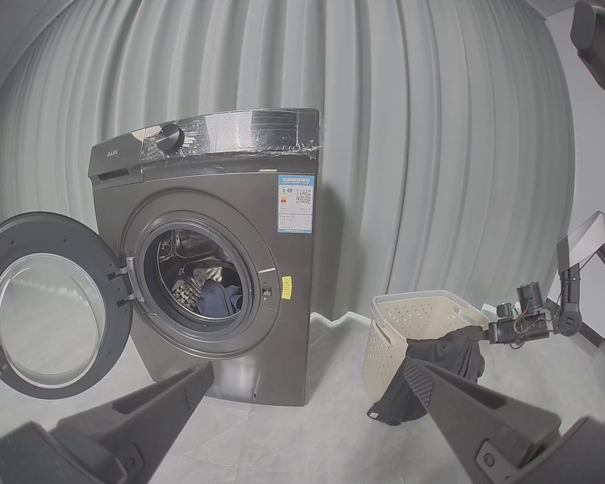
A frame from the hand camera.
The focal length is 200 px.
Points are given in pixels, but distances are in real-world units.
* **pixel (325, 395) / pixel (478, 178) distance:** 1317 millimetres
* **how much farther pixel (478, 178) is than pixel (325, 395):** 273 millimetres
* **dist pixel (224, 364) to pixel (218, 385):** 123 millimetres
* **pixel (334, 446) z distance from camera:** 415 millimetres
